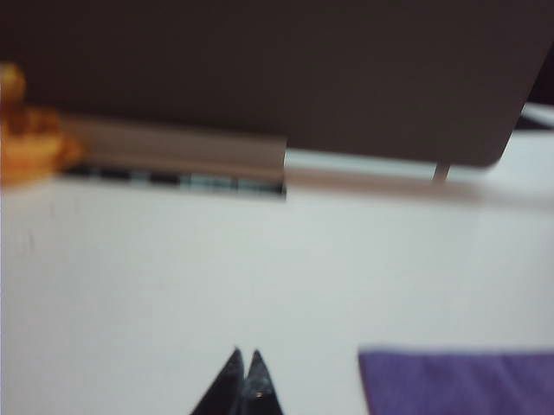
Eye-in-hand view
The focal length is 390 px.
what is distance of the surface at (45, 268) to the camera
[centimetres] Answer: roughly 41.0cm
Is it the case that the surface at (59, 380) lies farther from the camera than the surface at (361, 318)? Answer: nope
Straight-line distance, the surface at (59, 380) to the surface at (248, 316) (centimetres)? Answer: roughly 16.4cm
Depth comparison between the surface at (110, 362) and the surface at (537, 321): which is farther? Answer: the surface at (537, 321)
